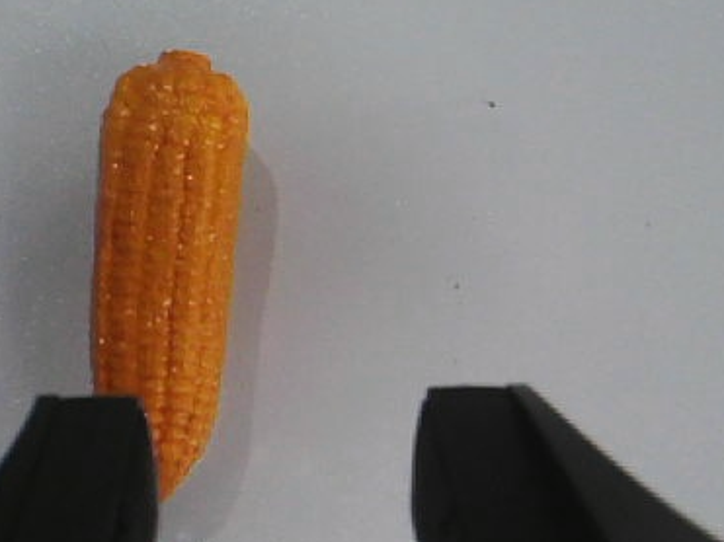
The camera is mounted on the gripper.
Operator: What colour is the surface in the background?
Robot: The surface is pale grey.
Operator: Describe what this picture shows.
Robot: An orange-yellow ear of corn, possibly a toy, lies on a plain pale surface with two dark gripper fingers at the bottom edge of the view.
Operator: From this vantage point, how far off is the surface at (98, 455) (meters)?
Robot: 0.099
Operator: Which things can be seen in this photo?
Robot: An ear of corn, a pale grey surface and two dark gripper fingers are in view.
